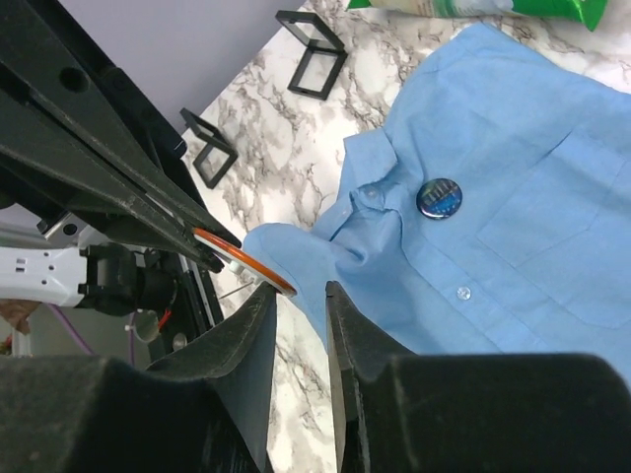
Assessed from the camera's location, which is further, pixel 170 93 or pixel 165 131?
pixel 170 93

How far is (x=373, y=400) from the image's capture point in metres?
0.04

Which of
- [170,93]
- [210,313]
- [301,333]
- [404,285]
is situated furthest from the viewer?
[170,93]

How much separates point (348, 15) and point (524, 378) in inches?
23.20

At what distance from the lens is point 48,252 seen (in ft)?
1.50

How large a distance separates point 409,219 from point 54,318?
0.78 m

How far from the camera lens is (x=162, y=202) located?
13.9 centimetres

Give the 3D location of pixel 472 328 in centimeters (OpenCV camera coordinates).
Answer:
(13.3, 7.8, 33.3)

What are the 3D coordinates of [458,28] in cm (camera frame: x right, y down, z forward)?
(15.9, -23.7, 43.2)

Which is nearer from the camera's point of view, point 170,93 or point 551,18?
point 551,18

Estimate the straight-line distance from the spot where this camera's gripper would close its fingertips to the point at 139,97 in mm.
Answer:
116

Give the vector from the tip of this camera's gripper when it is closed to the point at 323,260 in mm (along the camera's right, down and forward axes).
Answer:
(11, -1, 182)

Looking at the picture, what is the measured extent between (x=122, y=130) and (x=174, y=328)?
0.50 m

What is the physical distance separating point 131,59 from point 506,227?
57.5cm

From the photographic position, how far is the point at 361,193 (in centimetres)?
37.7

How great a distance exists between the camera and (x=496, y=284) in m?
0.33

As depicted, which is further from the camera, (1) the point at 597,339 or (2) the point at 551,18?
(2) the point at 551,18

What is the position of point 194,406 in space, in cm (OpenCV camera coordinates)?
(-1.7, 2.3, 5.2)

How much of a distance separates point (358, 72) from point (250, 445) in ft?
1.60

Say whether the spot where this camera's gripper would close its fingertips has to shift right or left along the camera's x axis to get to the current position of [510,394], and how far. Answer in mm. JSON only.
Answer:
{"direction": "right", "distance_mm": 22}

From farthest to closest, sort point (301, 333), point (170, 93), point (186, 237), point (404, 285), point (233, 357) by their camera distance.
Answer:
point (170, 93) > point (301, 333) > point (404, 285) > point (186, 237) > point (233, 357)

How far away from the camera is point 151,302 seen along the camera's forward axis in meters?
0.56

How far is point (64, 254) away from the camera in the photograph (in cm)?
46.6

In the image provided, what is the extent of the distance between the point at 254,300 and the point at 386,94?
0.41 metres

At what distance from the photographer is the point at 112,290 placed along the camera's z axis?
488 mm

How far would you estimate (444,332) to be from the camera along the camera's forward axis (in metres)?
0.34

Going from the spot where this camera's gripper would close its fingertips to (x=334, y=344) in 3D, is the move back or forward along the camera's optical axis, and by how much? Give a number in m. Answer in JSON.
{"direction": "back", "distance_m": 0.063}
